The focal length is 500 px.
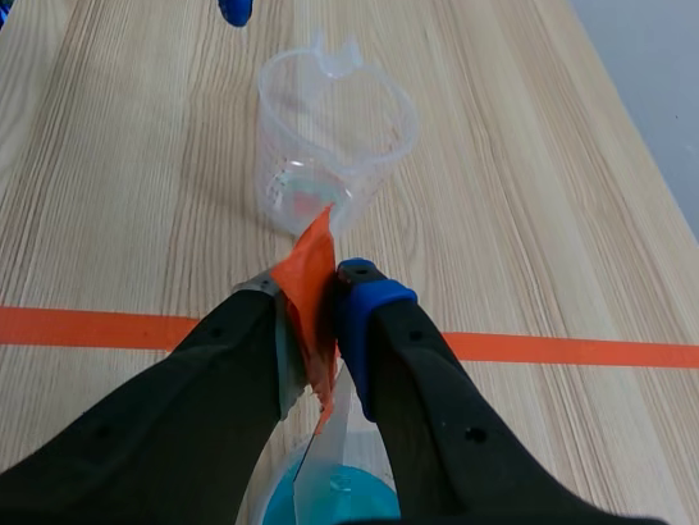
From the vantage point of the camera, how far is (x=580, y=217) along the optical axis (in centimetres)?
43.1

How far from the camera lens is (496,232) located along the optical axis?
0.389 m

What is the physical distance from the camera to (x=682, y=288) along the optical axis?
0.420 metres

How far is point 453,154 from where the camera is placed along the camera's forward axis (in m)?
0.425

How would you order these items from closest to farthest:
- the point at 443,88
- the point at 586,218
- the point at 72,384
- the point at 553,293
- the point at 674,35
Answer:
the point at 72,384 < the point at 553,293 < the point at 586,218 < the point at 443,88 < the point at 674,35

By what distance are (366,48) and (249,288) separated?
419 mm

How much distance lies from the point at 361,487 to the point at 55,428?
0.143 m

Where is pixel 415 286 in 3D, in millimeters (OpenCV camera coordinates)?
(45, 16, 338)

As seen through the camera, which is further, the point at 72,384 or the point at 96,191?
the point at 96,191

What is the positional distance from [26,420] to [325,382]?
0.181 m

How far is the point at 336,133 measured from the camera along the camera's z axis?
1.290 ft

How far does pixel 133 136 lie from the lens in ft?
1.106

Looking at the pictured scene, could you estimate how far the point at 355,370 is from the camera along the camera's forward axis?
0.110 meters

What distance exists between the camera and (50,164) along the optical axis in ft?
1.011

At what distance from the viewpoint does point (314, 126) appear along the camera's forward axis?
0.389 meters

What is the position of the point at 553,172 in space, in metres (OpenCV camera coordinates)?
(0.189, -0.084, 0.453)

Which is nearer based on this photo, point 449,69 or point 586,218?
point 586,218

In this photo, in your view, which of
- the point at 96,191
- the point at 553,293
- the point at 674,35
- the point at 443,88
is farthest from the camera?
the point at 674,35

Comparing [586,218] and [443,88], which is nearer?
[586,218]

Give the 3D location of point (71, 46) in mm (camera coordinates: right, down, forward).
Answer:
(-196, -152, 362)

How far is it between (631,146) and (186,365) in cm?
56.7

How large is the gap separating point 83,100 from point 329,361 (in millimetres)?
304
